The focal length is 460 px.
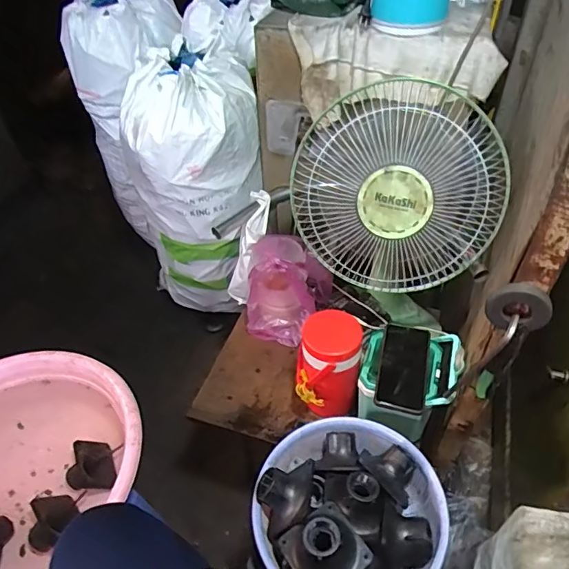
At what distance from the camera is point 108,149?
1.620 m

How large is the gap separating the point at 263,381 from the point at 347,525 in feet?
1.319

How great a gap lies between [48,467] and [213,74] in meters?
0.934

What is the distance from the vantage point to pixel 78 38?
1392 millimetres

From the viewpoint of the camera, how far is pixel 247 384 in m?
0.971

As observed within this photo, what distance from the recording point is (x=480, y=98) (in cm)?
97.3

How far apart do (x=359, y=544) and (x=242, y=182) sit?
0.894 metres

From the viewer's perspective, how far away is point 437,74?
3.183 ft

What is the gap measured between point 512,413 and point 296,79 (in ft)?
3.195

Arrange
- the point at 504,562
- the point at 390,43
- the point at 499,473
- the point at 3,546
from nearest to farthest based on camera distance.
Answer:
the point at 3,546 → the point at 504,562 → the point at 390,43 → the point at 499,473

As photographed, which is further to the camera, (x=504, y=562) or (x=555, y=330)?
(x=555, y=330)

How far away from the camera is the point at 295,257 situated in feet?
3.142

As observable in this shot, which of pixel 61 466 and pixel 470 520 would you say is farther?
pixel 470 520

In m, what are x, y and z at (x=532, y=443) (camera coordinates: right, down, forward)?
(0.559, 0.357, 1.045)

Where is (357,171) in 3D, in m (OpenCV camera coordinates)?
(0.121, -0.186, 0.768)

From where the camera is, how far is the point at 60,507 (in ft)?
2.548

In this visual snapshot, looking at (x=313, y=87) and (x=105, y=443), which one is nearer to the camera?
(x=105, y=443)

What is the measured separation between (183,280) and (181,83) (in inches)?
24.97

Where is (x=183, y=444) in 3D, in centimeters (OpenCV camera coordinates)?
(-30.3, 48.1, 139.5)

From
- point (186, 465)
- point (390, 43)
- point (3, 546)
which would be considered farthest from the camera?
point (186, 465)

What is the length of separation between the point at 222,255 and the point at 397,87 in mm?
647

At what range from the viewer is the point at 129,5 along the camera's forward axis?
4.581ft

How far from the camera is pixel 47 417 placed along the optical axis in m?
0.908
